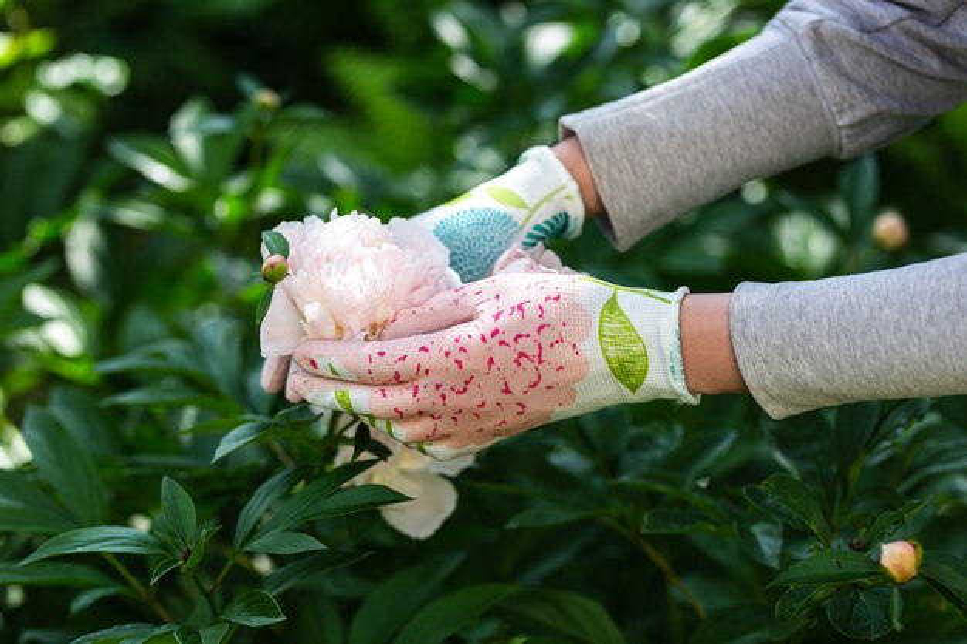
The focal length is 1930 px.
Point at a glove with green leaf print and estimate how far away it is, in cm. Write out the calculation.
Position in the image: (502, 360)
Edges: (289, 391), (678, 332)
Size in the image = sqrt((678 - 289)**2 + (391 - 332)**2) = 393 px
True size ~ 20.0 cm
Depth = focal length * true size / size in the image = 1930 * 20.0 / 393 = 98.2 cm
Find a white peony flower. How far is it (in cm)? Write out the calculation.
Position in the image: (351, 278)
Edges: (263, 320), (442, 244)
Size in the image = sqrt((442 - 263)**2 + (320 - 244)**2) = 194 px
True size ~ 10.2 cm
Depth = focal length * true size / size in the image = 1930 * 10.2 / 194 = 101.5 cm
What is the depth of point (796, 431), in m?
1.132
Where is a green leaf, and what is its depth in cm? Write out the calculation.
Position in the image: (98, 542)
Edges: (20, 562), (156, 539)
Size in the image = sqrt((156 - 20)**2 + (562 - 539)**2) = 138 px
True size ~ 7.2 cm
Depth = focal length * true size / size in the image = 1930 * 7.2 / 138 = 100.7 cm
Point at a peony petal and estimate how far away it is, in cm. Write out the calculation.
Position in the image: (422, 504)
Edges: (380, 482), (448, 515)
Size in the image = sqrt((448 - 380)**2 + (515 - 482)**2) = 76 px
True size ~ 4.3 cm
Depth = focal length * true size / size in the image = 1930 * 4.3 / 76 = 109.2 cm
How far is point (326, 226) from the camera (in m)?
1.026
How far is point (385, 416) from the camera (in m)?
0.986
